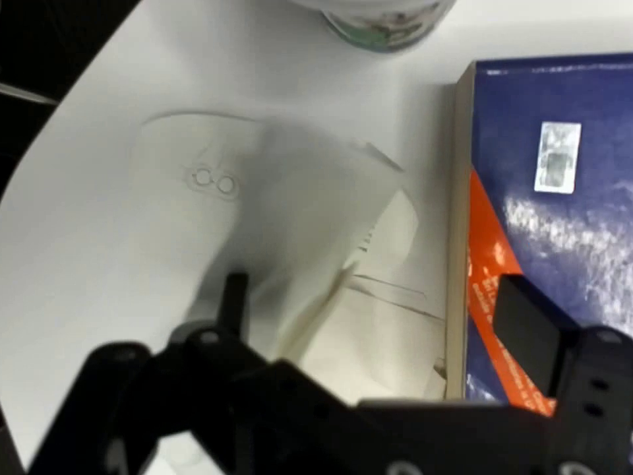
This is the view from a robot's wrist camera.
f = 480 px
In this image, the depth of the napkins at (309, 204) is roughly 9.7 inches.
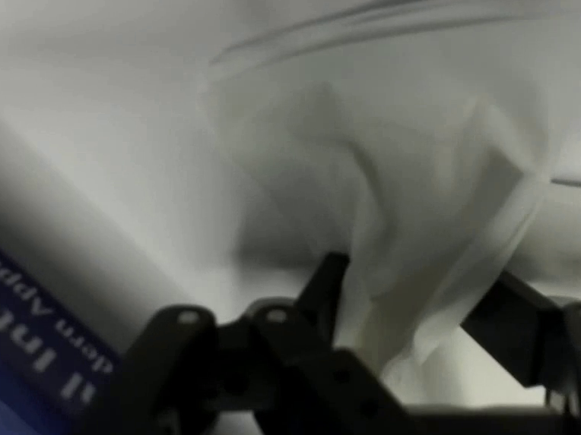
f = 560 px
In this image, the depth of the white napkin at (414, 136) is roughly 6.1 inches.
